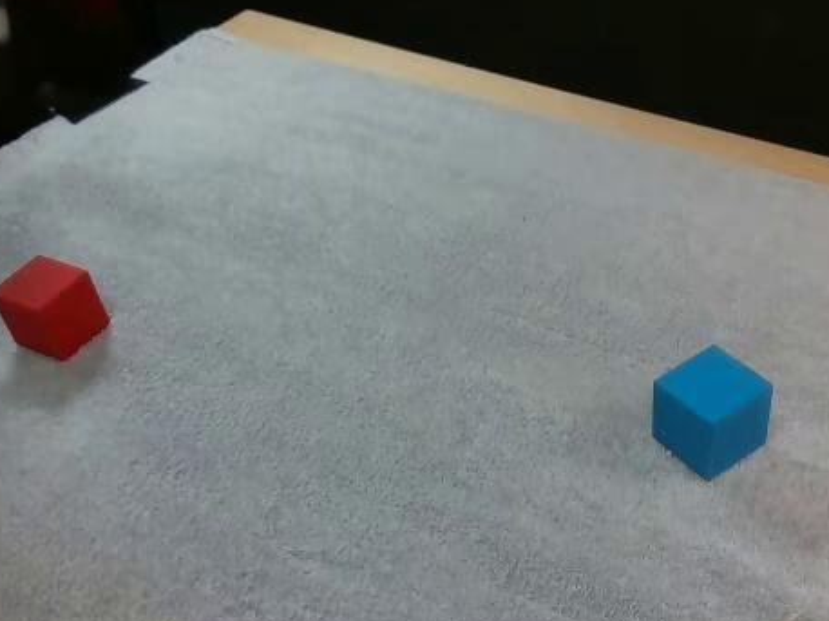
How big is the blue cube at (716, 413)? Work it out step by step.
Actual size ≈ 5.8 cm
Endpoints: (668, 372), (757, 448)
Size in pixels = √((757 - 668)² + (448 - 372)²) = 117 px
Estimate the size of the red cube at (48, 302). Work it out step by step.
Actual size ≈ 5.6 cm
Endpoints: (27, 264), (76, 351)
Size in pixels = √((76 - 27)² + (351 - 264)²) = 100 px
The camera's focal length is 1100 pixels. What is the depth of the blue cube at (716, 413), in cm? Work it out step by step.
Distance from the camera = focal length · actual size / size in pixels = 1100 · 5.8 / 117 = 54.5 cm
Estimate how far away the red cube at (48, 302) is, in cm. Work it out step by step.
Distance from the camera = focal length · actual size / size in pixels = 1100 · 5.6 / 100 = 61.6 cm
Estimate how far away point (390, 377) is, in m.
0.603
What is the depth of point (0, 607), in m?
0.510
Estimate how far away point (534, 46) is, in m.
0.882
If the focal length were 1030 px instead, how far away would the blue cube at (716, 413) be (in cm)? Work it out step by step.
Distance from the camera = focal length · actual size / size in pixels = 1030 · 5.8 / 117 = 51.1 cm
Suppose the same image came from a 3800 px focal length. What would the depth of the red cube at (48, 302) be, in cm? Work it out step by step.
Distance from the camera = focal length · actual size / size in pixels = 3800 · 5.6 / 100 = 212.8 cm
